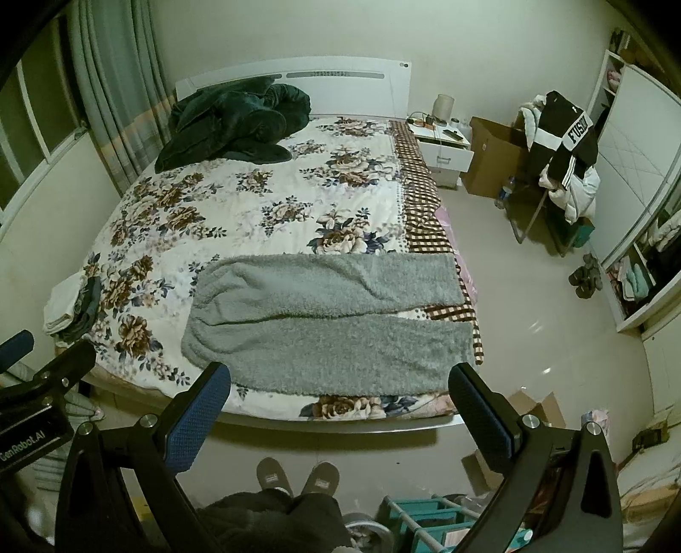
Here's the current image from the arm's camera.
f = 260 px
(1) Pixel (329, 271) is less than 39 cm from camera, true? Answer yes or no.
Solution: no
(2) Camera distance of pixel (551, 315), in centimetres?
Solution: 125.7 cm
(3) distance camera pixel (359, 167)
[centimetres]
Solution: 114.5 cm
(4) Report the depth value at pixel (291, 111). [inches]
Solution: 52.1 in
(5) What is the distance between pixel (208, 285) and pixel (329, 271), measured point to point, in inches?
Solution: 15.6 in
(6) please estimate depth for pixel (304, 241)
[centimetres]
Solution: 88.3 cm
